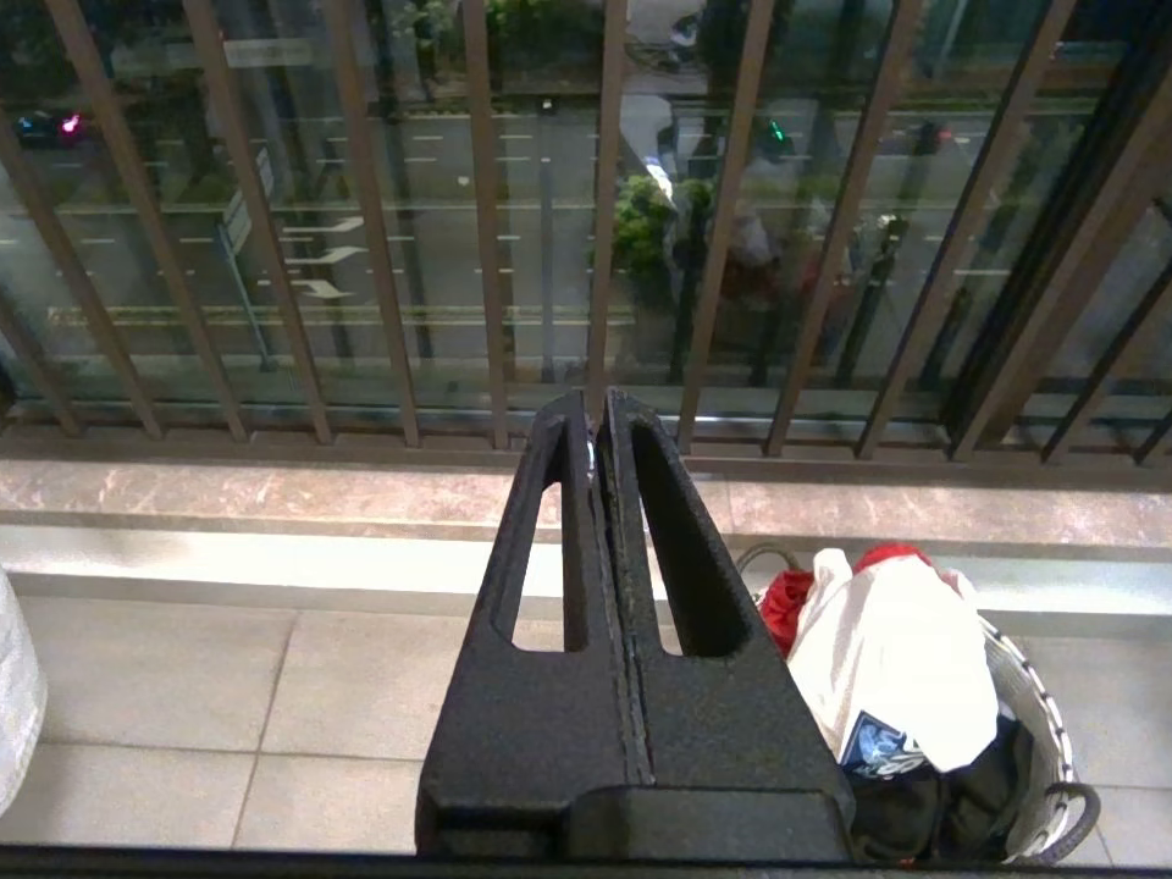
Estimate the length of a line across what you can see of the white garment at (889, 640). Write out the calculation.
Actual size ≈ 20.9 cm
Edges: (883, 562), (900, 771)
Size in the image = √((900 - 883)² + (771 - 562)²) = 210 px
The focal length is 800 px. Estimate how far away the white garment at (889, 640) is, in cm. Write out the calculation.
Distance = focal length × actual size / size in the image = 800 × 20.9 / 210 = 79.6 cm
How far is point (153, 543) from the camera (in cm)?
125.2
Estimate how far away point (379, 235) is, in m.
0.90
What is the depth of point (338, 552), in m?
1.25
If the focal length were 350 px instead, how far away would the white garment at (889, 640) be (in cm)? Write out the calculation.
Distance = focal length × actual size / size in the image = 350 × 20.9 / 210 = 34.8 cm
